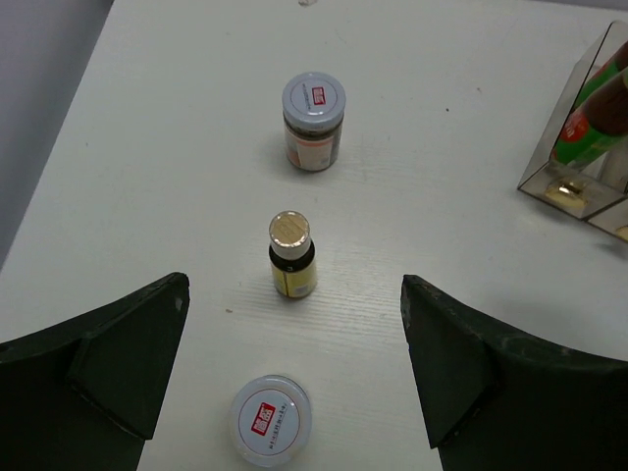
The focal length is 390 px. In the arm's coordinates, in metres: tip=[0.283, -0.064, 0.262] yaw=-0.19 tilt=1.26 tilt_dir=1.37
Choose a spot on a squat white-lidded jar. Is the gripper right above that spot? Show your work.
Squat white-lidded jar: at (270, 421)
Where the gripper would land: (290, 347)
Gap right in the picture ≈ -0.014 m
Gap up in the picture ≈ -0.061 m
Picture right, in the arm's axes = (cos(yaw), sin(yaw)) = (cos(-0.19), sin(-0.19)) = (0.982, -0.189)
Picture up, in the arm's axes = (-sin(yaw), cos(yaw)) = (0.189, 0.982)
Move = gap right × picture right + gap up × picture up = -0.014 × (0.982, -0.189) + (-0.061) × (0.189, 0.982) = (-0.025, -0.057) m
Goal = tip + move = (0.283, -0.064) + (-0.025, -0.057) = (0.258, -0.121) m
Distance to move = √((-0.025)² + (-0.057)²) = 0.062 m
Lined up (within 0.02 m)? 0.062 ≥ 0.02, so no
